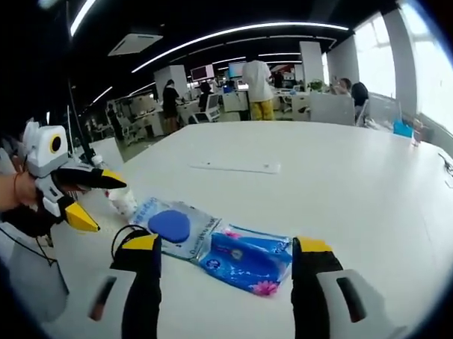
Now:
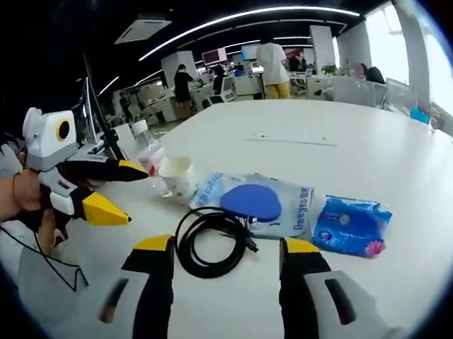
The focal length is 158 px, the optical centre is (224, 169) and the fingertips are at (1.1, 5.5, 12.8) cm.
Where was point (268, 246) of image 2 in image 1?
[173, 262]
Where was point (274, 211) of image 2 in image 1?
[182, 235]
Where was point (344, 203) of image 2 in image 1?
[233, 239]
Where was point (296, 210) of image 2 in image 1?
[197, 237]
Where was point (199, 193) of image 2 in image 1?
[136, 213]
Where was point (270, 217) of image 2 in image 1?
[177, 240]
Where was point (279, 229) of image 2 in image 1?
[180, 250]
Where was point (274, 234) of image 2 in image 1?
[176, 254]
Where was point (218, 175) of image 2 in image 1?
[154, 200]
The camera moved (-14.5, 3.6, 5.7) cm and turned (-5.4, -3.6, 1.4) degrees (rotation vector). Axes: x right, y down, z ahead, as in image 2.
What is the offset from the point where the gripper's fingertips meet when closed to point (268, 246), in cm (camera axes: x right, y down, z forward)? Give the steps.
In image 1: (173, 262)
Lens distortion: too large to triangulate
Estimated depth ≈ 20.6 cm
Right of the camera ≈ 6.4 cm
Down from the camera ≈ 11.2 cm
Offset = (right, down, depth) - fingertips = (6.4, 11.2, 20.6) - (1.1, 5.5, 12.8) = (5.3, 5.7, 7.8) cm
Is that point where the fingertips would close? no
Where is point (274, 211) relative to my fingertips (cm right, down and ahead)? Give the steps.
In image 1: (182, 235)
Lens distortion: too large to triangulate
Estimated depth ≈ 24.3 cm
Right of the camera ≈ 8.1 cm
Down from the camera ≈ 6.9 cm
Offset = (right, down, depth) - fingertips = (8.1, 6.9, 24.3) - (1.1, 5.5, 12.8) = (7.0, 1.4, 11.5) cm
Is that point where the fingertips would close? no
